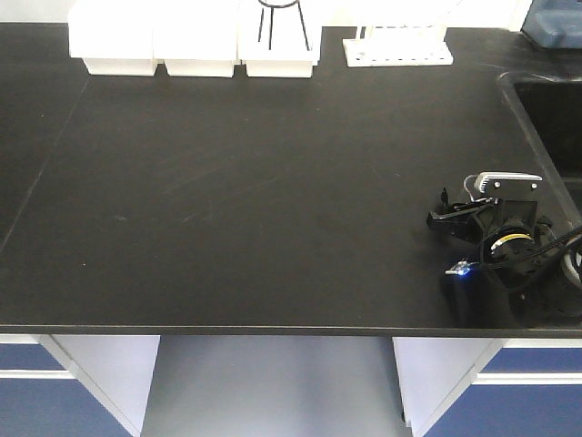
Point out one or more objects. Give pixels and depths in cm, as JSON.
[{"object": "large white storage box", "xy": [97, 29], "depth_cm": 92.5}, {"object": "black wire tripod stand", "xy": [301, 17], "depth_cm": 101.3}, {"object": "white test tube rack", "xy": [380, 45], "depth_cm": 93.6}, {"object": "blue device", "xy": [547, 23], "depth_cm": 94.8}]
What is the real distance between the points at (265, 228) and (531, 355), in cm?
44.9
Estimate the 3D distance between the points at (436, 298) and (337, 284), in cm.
13.0
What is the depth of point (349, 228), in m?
0.658
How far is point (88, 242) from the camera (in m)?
0.642
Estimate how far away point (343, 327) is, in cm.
56.1
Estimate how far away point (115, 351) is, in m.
0.911
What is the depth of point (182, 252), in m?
0.627
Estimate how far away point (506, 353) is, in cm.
67.5
